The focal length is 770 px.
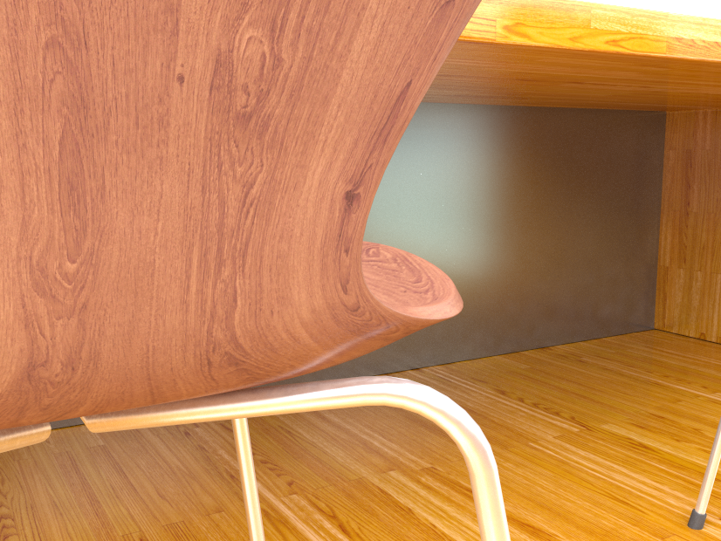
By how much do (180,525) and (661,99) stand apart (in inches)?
47.2

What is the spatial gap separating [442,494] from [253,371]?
825 mm

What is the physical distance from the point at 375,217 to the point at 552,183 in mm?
484

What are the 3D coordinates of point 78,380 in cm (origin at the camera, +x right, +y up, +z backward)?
(-9, -3, -24)

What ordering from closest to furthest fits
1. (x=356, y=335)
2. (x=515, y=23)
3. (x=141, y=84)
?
(x=141, y=84) < (x=356, y=335) < (x=515, y=23)

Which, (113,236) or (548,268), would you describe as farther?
(548,268)

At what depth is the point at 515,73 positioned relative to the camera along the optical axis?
1025 mm

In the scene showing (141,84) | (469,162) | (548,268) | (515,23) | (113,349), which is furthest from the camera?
(548,268)

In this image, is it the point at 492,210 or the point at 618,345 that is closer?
the point at 492,210

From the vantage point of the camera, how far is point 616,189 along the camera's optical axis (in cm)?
190

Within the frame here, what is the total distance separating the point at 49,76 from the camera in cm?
21

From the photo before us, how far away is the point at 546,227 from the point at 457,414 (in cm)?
154

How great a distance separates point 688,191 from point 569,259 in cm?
36

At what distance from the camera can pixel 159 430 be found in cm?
128

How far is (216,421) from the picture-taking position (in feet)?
4.34

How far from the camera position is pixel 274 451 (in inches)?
46.9

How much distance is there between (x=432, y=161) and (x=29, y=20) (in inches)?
56.6

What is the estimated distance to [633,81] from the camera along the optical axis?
1.15 meters

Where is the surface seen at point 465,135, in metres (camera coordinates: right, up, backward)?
(0.22, 0.29, -1.64)

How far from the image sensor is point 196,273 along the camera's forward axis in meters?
0.25

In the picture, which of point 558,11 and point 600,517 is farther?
point 600,517

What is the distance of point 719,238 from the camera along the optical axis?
1.86 m

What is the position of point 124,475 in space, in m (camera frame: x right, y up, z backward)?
(-0.34, -0.29, -1.10)
